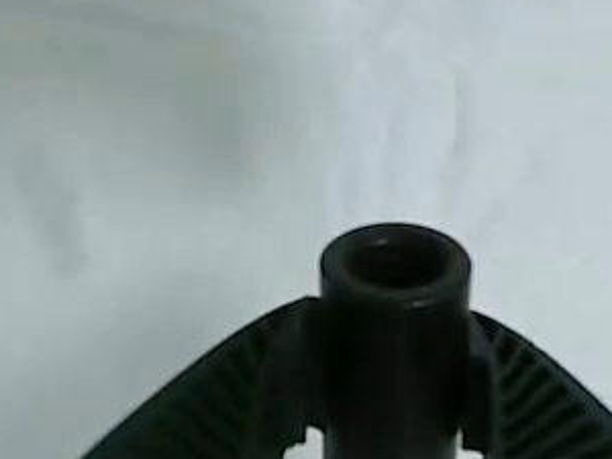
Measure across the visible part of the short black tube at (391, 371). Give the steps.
True size ≈ 1.9 cm
Endpoints: (322, 368), (463, 375)
Apparent size = sqrt((463 - 322)^2 + (375 - 368)^2) = 141 px
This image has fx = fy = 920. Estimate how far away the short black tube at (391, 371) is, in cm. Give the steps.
Distance from the camera = focal length * true size / apparent size = 920 * 1.9 / 141 = 12.4 cm
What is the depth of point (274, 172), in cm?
17.3
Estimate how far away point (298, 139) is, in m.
0.172
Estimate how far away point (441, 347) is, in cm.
12.2
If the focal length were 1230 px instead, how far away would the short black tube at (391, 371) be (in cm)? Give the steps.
Distance from the camera = focal length * true size / apparent size = 1230 * 1.9 / 141 = 16.6 cm
